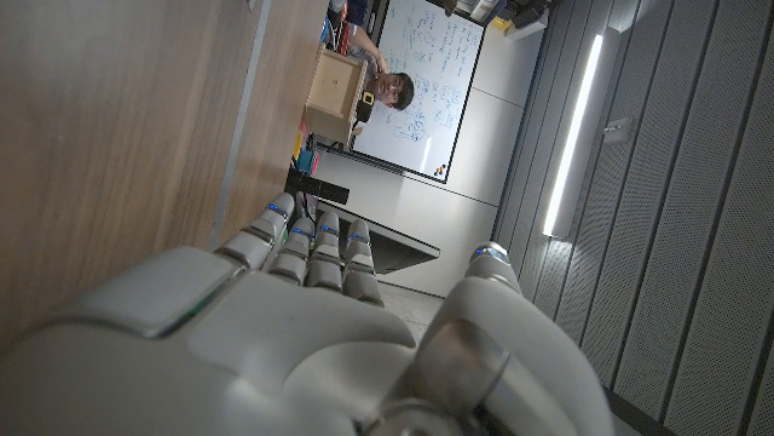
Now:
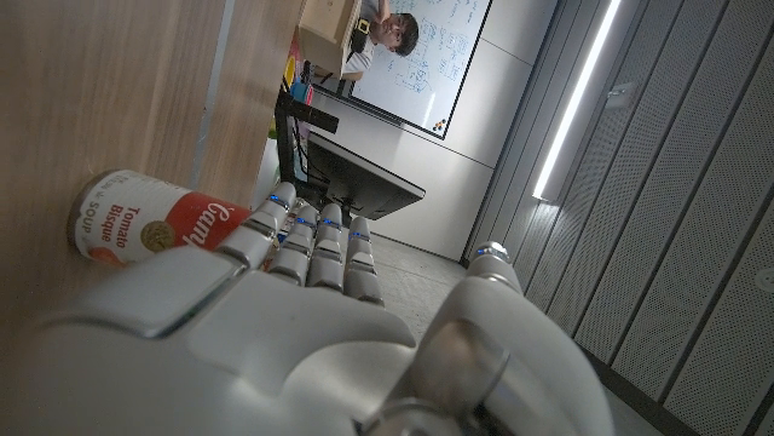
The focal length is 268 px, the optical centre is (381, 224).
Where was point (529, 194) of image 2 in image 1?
[538, 231]
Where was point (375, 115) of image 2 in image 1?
[377, 166]
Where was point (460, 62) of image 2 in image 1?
[454, 110]
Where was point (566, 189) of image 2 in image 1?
[576, 227]
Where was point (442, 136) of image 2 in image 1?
[443, 180]
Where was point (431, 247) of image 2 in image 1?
[442, 291]
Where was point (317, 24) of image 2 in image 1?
[323, 102]
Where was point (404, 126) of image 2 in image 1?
[405, 173]
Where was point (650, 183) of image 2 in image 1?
[665, 215]
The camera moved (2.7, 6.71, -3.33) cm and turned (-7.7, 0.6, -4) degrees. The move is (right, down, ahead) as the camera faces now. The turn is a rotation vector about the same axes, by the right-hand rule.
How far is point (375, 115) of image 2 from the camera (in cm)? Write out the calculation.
Match in image 1: (377, 166)
Lens distortion: small, but non-square pixels can throw off triangulation
Estimated depth ≈ 205.7 cm
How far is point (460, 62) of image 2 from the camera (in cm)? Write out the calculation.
Match in image 1: (454, 110)
Lens distortion: small, but non-square pixels can throw off triangulation
Estimated depth ≈ 195.6 cm
